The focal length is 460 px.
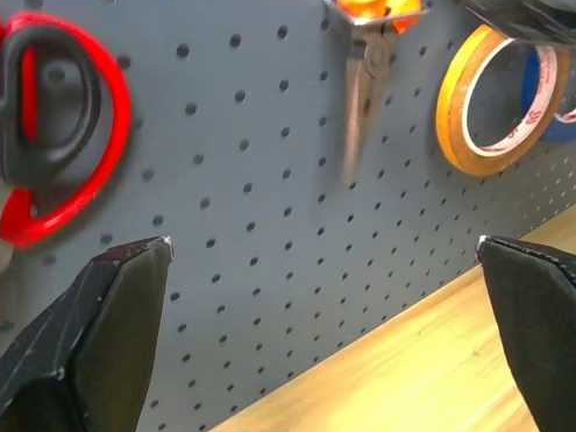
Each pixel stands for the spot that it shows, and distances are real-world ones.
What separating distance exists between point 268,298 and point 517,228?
0.954 feet

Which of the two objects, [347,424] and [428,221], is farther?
[428,221]

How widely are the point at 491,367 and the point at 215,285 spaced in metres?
0.229

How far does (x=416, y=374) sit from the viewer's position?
0.345m

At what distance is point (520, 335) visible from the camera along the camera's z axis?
9.0cm

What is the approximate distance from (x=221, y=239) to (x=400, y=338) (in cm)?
20.2

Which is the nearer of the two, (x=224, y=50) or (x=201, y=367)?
(x=224, y=50)

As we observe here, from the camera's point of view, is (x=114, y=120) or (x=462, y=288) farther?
(x=462, y=288)

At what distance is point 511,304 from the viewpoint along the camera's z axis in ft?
0.310

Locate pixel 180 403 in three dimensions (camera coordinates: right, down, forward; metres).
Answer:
(-0.066, 0.117, 0.285)

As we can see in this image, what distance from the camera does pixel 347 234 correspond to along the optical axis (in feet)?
0.991

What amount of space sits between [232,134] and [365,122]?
6.6 cm

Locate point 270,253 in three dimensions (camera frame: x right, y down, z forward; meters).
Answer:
(-0.010, 0.022, 0.269)

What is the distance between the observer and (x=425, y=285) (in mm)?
399

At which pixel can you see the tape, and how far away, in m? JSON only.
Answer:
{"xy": [492, 101], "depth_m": 0.315}

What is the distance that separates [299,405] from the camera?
0.326 meters

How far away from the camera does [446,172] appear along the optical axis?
13.13 inches

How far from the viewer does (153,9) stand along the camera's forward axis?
170 millimetres
